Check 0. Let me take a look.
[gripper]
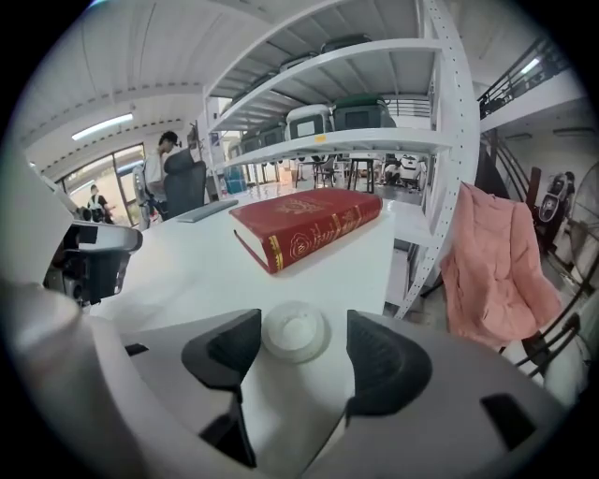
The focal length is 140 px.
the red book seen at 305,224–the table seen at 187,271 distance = 196 millimetres
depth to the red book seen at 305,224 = 179 millimetres
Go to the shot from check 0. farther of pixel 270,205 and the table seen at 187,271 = pixel 270,205
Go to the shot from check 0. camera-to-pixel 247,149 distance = 1190 millimetres
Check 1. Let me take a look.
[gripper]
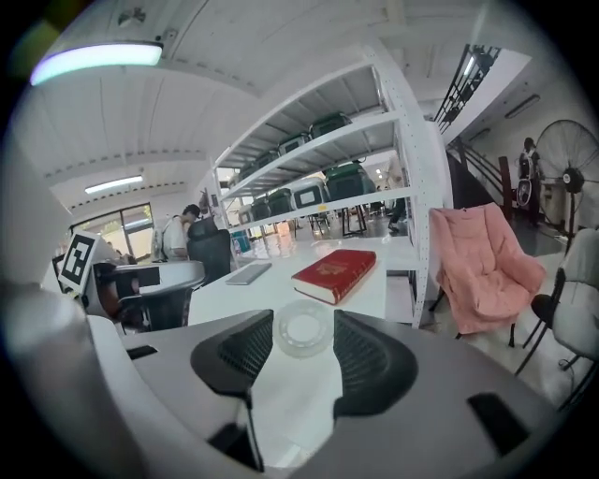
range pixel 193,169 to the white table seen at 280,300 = 4511 millimetres
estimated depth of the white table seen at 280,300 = 440 millimetres
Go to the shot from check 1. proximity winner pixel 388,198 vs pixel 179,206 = pixel 388,198
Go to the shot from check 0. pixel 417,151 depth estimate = 660 millimetres
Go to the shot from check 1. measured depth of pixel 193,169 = 3124 millimetres
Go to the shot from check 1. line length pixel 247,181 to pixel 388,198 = 1230 millimetres
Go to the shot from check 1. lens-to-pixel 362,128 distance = 671 millimetres
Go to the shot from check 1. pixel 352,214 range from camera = 4194 millimetres
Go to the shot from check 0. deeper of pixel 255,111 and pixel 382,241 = pixel 255,111
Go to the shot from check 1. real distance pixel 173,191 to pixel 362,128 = 5444 millimetres
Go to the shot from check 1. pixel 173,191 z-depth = 3565 millimetres
